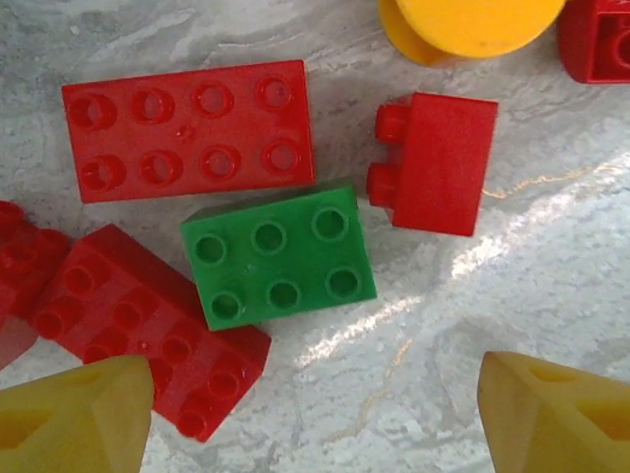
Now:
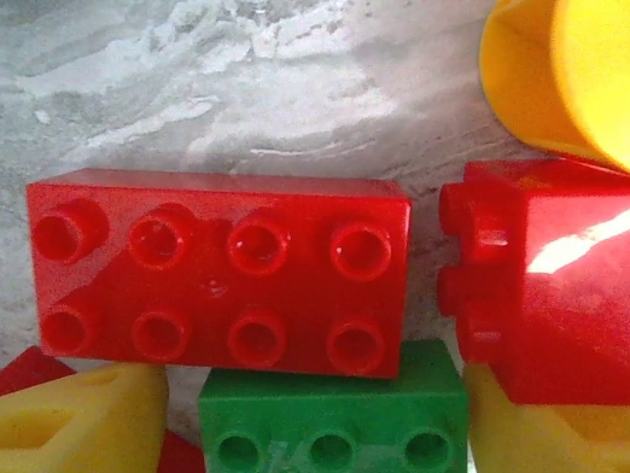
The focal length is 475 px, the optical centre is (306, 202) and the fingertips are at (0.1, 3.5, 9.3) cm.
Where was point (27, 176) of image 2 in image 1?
[64, 74]
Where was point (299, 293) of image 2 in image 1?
[243, 131]
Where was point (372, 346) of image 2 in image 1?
[291, 159]
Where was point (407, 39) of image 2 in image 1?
out of view
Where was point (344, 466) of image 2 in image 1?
[278, 246]
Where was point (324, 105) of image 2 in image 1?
[266, 10]
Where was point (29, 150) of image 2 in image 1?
[66, 54]
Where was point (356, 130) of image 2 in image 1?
[288, 26]
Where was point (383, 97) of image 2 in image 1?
[304, 1]
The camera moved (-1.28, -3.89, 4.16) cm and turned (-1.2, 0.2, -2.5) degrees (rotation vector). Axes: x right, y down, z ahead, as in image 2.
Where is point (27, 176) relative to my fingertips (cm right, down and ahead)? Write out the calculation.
Match in image 1: (64, 74)
Lens distortion: small
Corrected for the turn = (64, 74) rotated by (1.2, -0.2, 2.5) degrees = (66, 52)
Parallax in y = 52 - 176 = -124 px
Pixels from centre = 52 - 202 = -150 px
Depth = (focal length · move down - pixels from centre · move ahead) / parallax = (475 · (-3.89) - (-150) · 4.16) / (-124) = (-1847.75 - (-624)) / (-124) = -1223.75 / (-124) = 9.9 cm
Right of the camera = (x - centre x) · depth / focal length = (27 - 306) · 9.9 / 475 = -5.8 cm
Down from the camera = (y - centre y) · depth / focal length = (176 - 202) · 9.9 / 475 = -0.5 cm
Offset = (right, down, depth) - fingertips = (-5.8, -0.5, 9.9) - (0.1, 3.5, 9.3) = (-5.9, -4.0, 0.6) cm
Is that point where the fingertips would close? no
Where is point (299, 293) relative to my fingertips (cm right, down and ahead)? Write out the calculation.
Match in image 1: (243, 131)
Lens distortion: small
Corrected for the turn = (243, 131) rotated by (1.2, -0.2, 2.5) degrees = (244, 118)
Parallax in y = 118 - 293 = -175 px
Pixels from centre = 118 - 202 = -84 px
Depth = (focal length · move down - pixels from centre · move ahead) / parallax = (475 · (-3.89) - (-84) · 4.16) / (-175) = (-1847.75 - (-349.44)) / (-175) = -1498.31 / (-175) = 8.6 cm
Right of the camera = (x - centre x) · depth / focal length = (299 - 306) · 8.6 / 475 = -0.1 cm
Down from the camera = (y - centre y) · depth / focal length = (293 - 202) · 8.6 / 475 = 1.6 cm
Offset = (right, down, depth) - fingertips = (-0.1, 1.6, 8.6) - (0.1, 3.5, 9.3) = (-0.2, -1.9, -0.7) cm
Is that point where the fingertips would close? no
